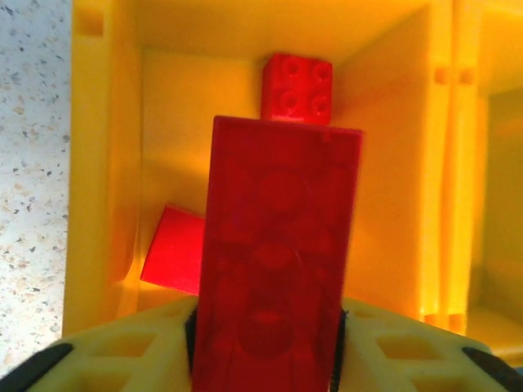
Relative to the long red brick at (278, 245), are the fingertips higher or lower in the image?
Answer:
lower
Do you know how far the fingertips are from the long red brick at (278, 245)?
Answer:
0.032 meters
